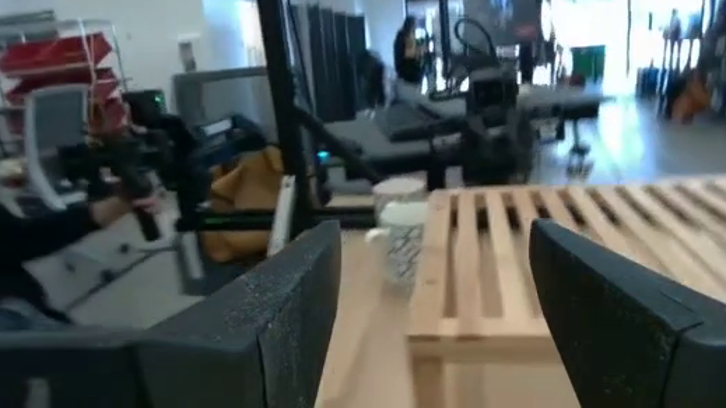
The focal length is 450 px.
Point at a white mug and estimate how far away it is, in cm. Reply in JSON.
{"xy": [396, 232], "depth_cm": 64.7}
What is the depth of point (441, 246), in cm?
35.5
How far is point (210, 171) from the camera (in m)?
1.010
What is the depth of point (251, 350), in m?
0.056
